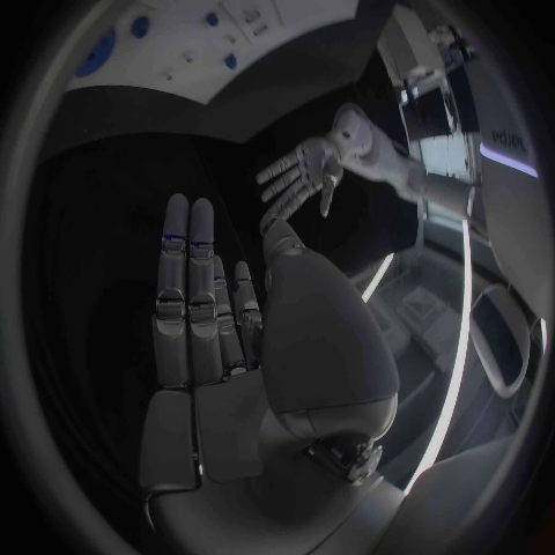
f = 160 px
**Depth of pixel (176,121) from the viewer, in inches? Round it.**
9 in or so.

